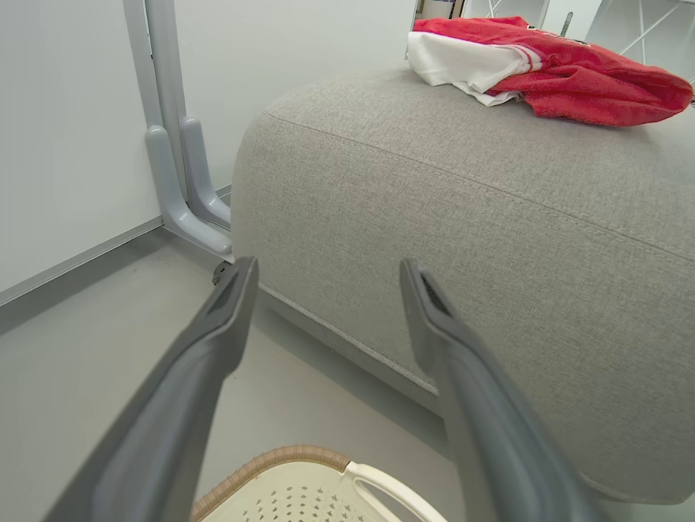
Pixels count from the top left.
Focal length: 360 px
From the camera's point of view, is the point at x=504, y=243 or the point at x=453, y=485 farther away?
The point at x=453, y=485 is further.
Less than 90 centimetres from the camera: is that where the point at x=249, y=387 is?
yes
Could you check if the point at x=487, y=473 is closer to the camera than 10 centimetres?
yes
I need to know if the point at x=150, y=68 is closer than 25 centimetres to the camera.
no
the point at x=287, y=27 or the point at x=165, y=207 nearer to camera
Looks like the point at x=165, y=207.
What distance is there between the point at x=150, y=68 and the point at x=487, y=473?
Somewhere around 61.9 centimetres.
